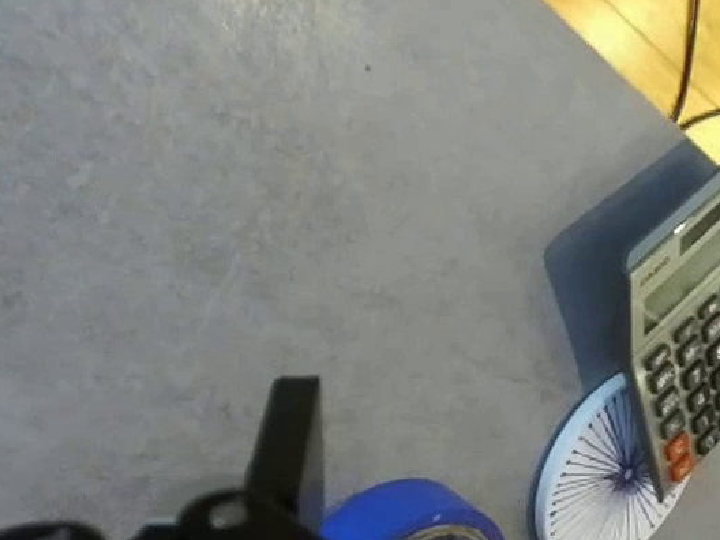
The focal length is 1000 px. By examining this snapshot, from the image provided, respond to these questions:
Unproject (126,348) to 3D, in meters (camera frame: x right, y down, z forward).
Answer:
(-0.067, 0.023, 0.291)

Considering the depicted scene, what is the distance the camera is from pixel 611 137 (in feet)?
1.237

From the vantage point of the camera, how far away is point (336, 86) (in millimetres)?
302

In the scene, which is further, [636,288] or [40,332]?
[636,288]

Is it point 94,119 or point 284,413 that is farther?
point 94,119

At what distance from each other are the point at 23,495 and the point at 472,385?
166 mm

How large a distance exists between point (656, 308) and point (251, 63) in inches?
7.75

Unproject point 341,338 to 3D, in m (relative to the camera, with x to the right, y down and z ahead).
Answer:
(-0.006, 0.023, 0.334)

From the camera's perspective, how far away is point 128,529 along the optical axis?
1.019 feet

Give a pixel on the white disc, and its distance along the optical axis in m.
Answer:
[588, 505], 0.429 m

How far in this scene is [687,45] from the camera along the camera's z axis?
1.389m

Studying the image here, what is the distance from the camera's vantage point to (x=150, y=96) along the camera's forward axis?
0.271 m

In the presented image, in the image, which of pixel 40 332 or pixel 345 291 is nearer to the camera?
pixel 40 332

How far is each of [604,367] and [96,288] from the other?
9.00 inches

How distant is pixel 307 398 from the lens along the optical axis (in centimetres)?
14.7

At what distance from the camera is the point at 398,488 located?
365 millimetres

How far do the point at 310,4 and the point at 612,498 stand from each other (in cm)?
26.5

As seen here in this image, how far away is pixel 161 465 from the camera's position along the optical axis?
310mm

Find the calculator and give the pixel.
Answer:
[709, 326]
